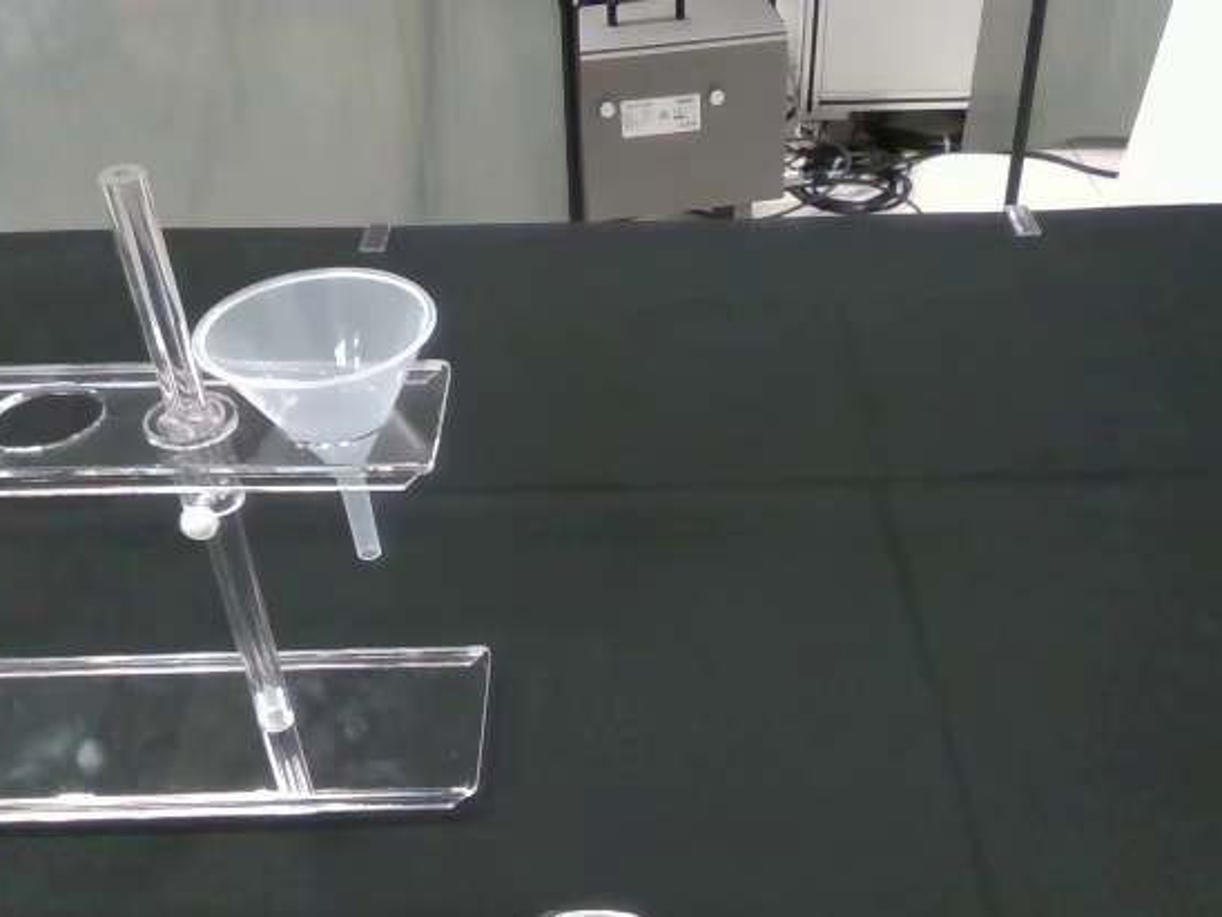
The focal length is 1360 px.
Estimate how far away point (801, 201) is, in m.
2.178
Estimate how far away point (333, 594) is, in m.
0.736
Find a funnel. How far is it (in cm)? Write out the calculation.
Location: (317, 355)
Edge pixels: (236, 294), (400, 390)
Size in the image = √((400 − 236)² + (390 − 294)²) = 190 px
Actual size ≈ 7.5 cm
Depth = focal length × actual size ÷ size in the image = 1360 × 7.5 ÷ 190 = 53.7 cm
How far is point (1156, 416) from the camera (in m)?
0.866
